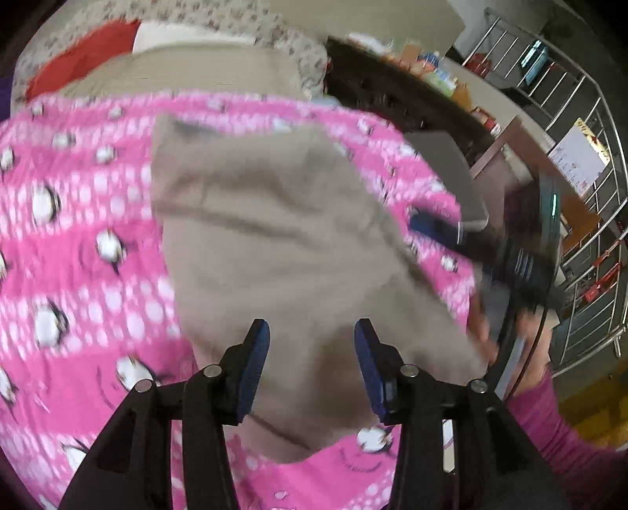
**From this vantage point, how far off is the dark cluttered shelf seen at x=393, y=98? No need to be exact. Say it as you would aloud.**
Seventy-eight centimetres

**Of the two, point x=493, y=249 and point x=408, y=401, which is closest to the camera?**
Point x=408, y=401

**What's nearer the camera in this picture, point x=463, y=275 or point x=154, y=372?**
Point x=154, y=372

**For my depth test, please say which of point x=153, y=286 and point x=121, y=358 is the farther object.**
Point x=153, y=286

**Point x=422, y=109 is how far from the camera? No need to be exact. Say it as you would aloud.**
Seventy centimetres

